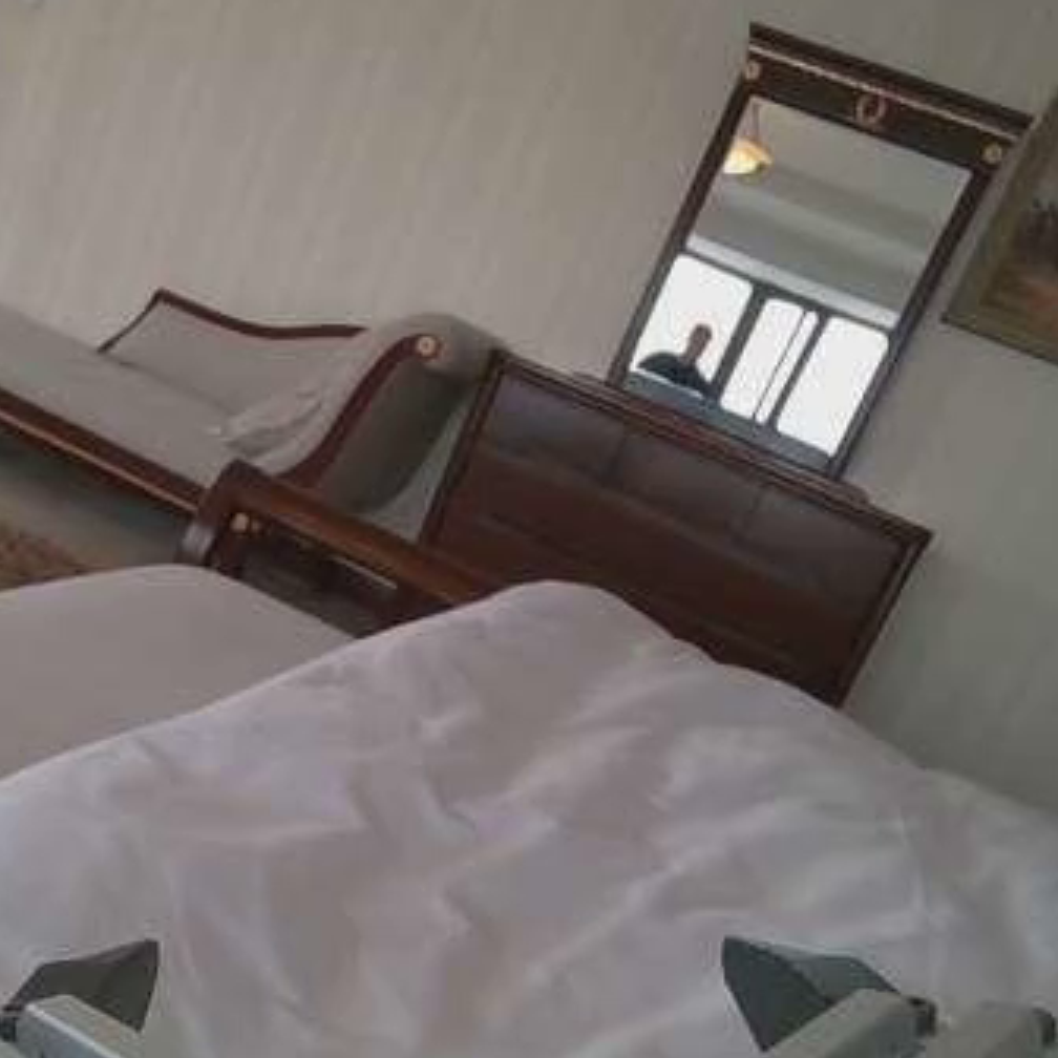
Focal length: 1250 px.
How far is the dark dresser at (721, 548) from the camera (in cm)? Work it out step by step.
Real size ~ 110.5 cm
Endpoints: (458, 446), (887, 613)
Size in pixels = sqrt((887 - 458)**2 + (613 - 446)**2) = 460 px
Distance = focal length * real size / size in pixels = 1250 * 110.5 / 460 = 300.3 cm
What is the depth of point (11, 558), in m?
2.808
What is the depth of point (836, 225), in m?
3.183
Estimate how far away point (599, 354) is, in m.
3.441
